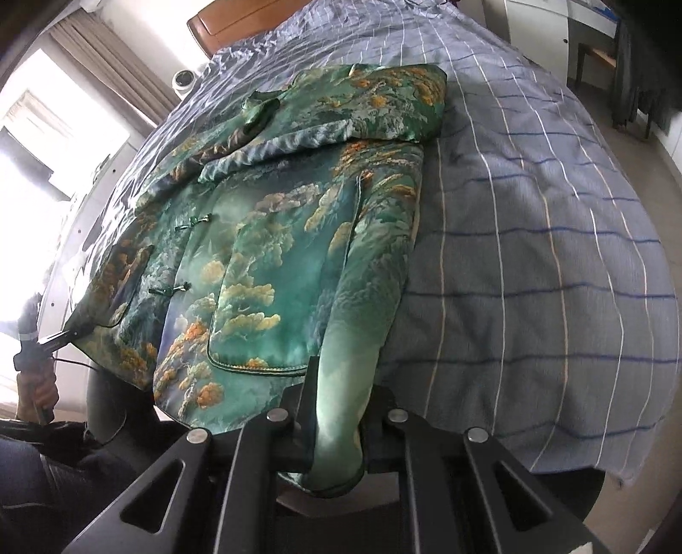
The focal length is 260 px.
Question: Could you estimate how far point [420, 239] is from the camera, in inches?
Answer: 8.4 in.

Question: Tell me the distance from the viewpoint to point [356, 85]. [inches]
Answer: 11.5 in.

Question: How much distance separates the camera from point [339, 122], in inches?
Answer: 10.5 in.

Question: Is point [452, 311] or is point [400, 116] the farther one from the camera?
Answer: Point [400, 116].

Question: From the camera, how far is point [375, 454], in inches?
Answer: 2.6 in.

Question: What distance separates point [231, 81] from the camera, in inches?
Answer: 29.3 in.

